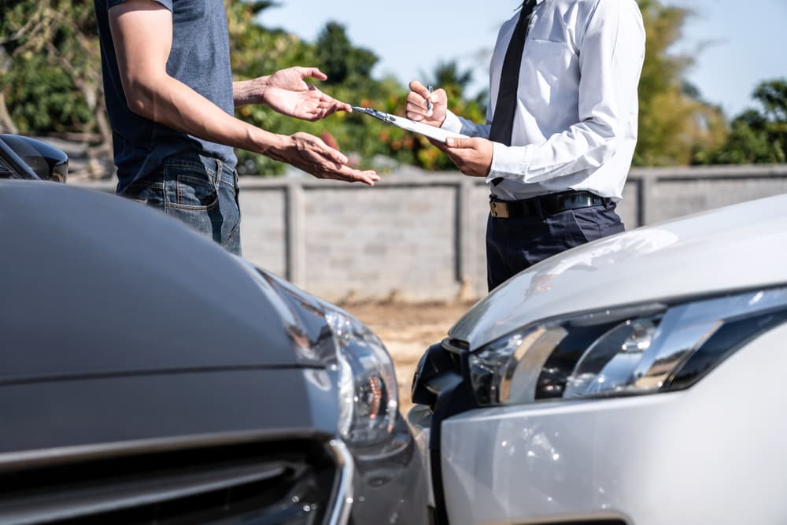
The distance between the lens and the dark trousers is 3.52 m.
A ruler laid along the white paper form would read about 0.28 m.
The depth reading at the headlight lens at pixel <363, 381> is 2.49 m.
